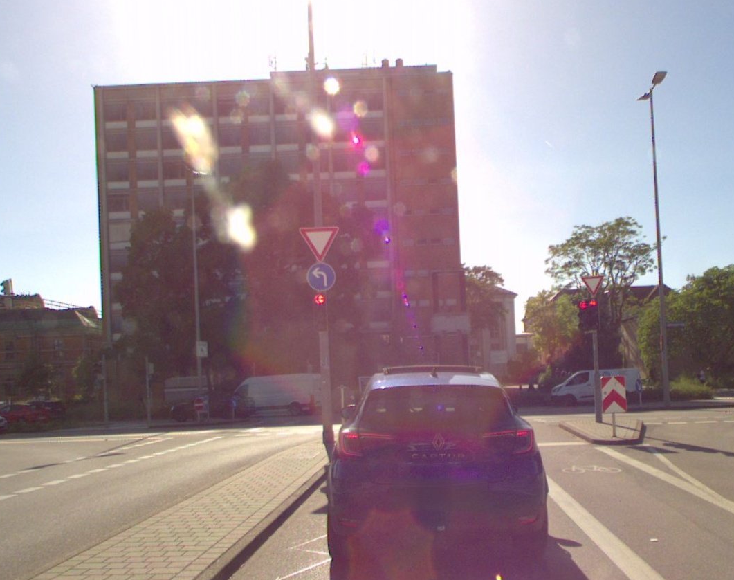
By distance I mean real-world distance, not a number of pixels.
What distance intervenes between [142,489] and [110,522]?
2233mm

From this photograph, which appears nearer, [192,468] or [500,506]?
[500,506]

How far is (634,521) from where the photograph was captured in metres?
6.33

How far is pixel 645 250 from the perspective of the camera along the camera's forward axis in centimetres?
6483

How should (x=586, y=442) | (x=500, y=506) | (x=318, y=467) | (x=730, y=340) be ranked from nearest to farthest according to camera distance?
(x=500, y=506) → (x=318, y=467) → (x=586, y=442) → (x=730, y=340)

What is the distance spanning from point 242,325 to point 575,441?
131 feet

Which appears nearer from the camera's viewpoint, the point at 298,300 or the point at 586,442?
the point at 586,442

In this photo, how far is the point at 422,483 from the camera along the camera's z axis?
16.4ft

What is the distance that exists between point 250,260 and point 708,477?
4580cm

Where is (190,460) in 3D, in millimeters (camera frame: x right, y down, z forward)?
(-3435, 3359, 13302)

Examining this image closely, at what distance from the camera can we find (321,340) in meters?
53.5

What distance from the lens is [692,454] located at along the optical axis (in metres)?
10.9

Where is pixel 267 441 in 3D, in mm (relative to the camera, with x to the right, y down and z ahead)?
(-2454, 3788, 16874)

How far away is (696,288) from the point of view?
42.9 meters

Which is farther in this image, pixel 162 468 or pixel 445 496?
pixel 162 468

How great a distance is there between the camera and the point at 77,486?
1054 centimetres

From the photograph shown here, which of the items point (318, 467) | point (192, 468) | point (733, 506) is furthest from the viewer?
point (192, 468)

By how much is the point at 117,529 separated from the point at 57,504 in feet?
7.81

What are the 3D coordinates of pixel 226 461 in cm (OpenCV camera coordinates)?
(-261, 320, 1260)

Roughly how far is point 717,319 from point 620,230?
26837mm

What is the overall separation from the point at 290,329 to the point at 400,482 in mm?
49578

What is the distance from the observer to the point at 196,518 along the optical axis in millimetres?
6650

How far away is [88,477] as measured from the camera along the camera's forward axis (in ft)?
38.6
